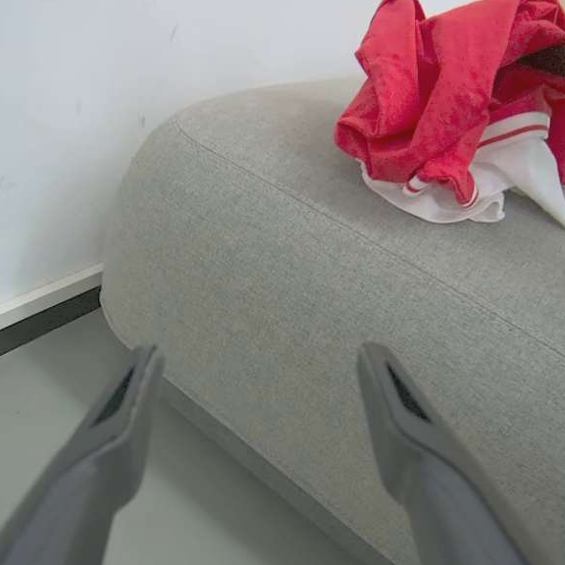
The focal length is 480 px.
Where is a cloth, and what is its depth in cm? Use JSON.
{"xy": [445, 87], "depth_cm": 29.4}
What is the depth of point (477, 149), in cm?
33.4
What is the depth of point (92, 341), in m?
0.620
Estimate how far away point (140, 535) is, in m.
0.454
